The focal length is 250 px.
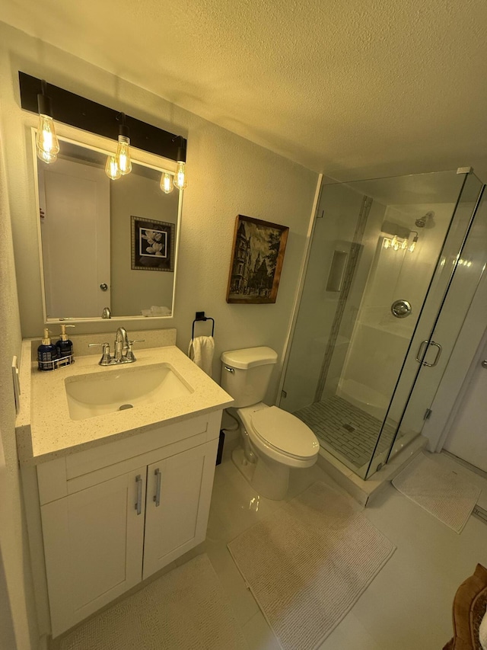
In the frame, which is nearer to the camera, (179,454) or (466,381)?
(179,454)

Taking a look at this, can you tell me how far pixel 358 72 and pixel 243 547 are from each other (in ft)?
7.13

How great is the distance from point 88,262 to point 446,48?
1.48 meters

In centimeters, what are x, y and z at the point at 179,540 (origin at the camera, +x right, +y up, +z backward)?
(-30, -100, -118)

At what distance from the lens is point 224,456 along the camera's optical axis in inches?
77.0

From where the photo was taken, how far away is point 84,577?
0.95 m

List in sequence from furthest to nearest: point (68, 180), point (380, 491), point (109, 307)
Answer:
1. point (380, 491)
2. point (109, 307)
3. point (68, 180)

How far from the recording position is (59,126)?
101cm

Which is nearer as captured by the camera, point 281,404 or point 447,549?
point 447,549

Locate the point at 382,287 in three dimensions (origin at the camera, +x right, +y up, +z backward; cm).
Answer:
(131, 35, -239)

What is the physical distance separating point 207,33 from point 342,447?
2466mm

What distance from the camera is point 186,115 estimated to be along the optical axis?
126 cm

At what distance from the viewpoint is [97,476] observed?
0.86 metres

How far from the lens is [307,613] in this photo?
1.15 m

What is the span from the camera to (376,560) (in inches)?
54.6

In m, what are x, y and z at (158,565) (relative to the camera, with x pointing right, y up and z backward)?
(-0.38, -1.08, -1.15)

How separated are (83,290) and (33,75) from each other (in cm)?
80

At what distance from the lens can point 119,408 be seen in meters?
1.20

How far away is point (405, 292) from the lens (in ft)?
7.30

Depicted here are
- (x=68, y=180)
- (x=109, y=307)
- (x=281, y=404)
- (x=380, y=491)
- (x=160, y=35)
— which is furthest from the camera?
(x=281, y=404)

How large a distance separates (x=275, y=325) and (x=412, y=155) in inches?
52.6

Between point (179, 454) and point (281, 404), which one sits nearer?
point (179, 454)

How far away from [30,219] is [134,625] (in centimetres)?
172
